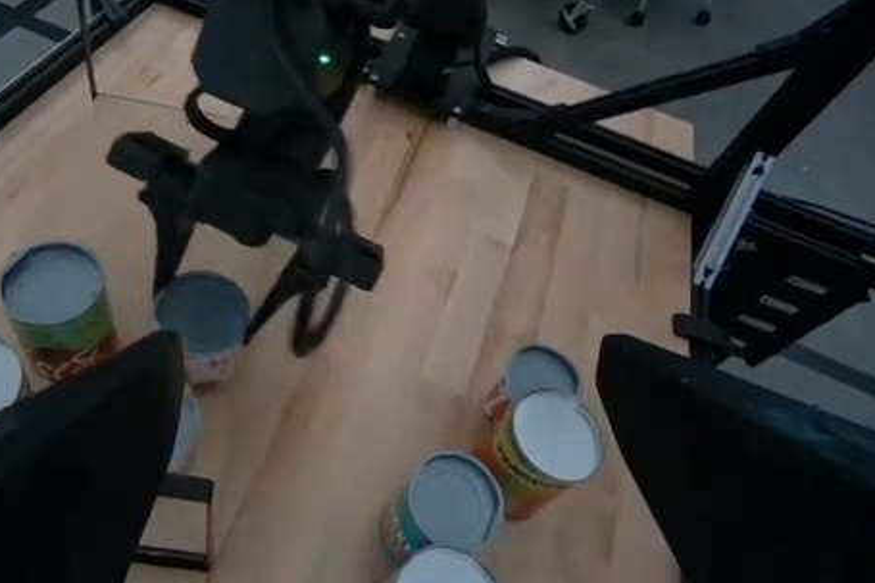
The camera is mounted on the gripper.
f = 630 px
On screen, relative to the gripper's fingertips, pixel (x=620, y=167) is higher.
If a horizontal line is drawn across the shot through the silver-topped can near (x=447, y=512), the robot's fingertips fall above it.
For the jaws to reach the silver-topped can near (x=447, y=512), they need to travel 54 millimetres to the right, 237 millimetres down and 226 millimetres forward.
